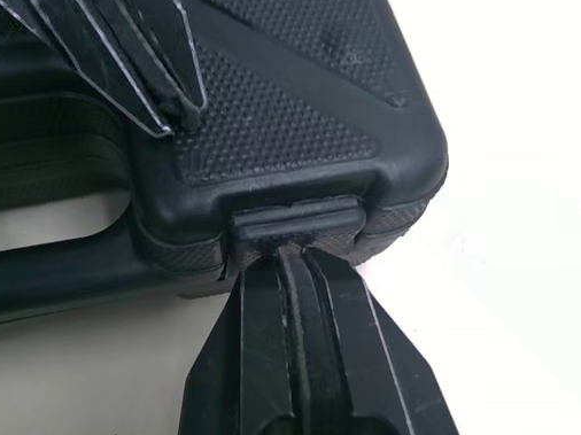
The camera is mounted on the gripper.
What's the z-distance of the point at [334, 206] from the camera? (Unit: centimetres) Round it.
10

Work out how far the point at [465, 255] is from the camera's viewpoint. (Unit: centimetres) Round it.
15

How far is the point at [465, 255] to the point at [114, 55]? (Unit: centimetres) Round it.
12

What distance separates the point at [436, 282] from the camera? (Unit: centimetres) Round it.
14

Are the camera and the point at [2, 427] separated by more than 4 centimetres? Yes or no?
yes

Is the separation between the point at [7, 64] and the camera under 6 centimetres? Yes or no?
no

